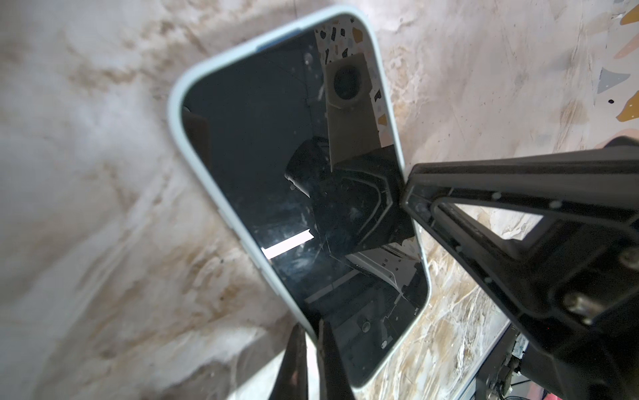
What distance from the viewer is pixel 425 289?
0.460 feet

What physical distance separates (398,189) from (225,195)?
0.079 meters

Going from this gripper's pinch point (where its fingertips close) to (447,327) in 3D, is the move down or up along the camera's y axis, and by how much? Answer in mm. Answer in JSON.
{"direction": "down", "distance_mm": 40}

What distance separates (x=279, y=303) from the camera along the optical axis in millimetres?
93

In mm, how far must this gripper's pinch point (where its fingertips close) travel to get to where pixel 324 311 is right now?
12

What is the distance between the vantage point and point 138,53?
0.186 feet

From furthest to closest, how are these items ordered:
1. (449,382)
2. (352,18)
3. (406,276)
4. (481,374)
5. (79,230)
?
1. (481,374)
2. (449,382)
3. (406,276)
4. (352,18)
5. (79,230)

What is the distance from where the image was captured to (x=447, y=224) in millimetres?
99

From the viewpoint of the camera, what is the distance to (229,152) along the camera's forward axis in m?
0.070

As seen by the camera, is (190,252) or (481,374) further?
(481,374)

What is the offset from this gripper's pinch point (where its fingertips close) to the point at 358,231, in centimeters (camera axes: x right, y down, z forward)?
(2.0, -4.2, 0.4)

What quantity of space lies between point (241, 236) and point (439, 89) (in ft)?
0.417

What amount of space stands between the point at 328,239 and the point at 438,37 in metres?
0.115

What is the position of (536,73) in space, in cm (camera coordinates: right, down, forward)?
(19.1, -11.0, 19.4)

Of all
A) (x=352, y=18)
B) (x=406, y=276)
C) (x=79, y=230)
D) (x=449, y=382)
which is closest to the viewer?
(x=79, y=230)

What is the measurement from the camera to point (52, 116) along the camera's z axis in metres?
0.051

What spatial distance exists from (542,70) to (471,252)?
8.39 inches

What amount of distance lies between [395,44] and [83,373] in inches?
6.13

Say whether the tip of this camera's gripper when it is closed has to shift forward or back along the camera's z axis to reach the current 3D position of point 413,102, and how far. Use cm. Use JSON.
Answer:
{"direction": "forward", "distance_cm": 2.1}

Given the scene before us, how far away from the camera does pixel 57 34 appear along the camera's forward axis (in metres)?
0.049

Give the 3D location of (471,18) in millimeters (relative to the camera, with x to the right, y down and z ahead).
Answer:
(90, -103, 130)

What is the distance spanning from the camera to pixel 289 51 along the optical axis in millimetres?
74

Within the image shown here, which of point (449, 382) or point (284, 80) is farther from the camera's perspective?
point (449, 382)

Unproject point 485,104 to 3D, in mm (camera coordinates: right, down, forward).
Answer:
(117, -68, 155)

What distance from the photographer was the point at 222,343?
0.083 metres

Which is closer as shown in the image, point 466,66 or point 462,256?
point 462,256
